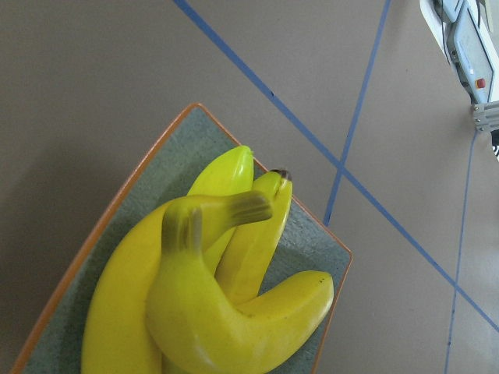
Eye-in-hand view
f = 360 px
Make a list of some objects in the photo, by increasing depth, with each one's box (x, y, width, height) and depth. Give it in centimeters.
1. yellow banana: [81, 146, 172, 228], 15.7 cm
2. yellow banana: [216, 170, 76, 135], 22.7 cm
3. gray tray: [12, 104, 340, 270], 23.2 cm

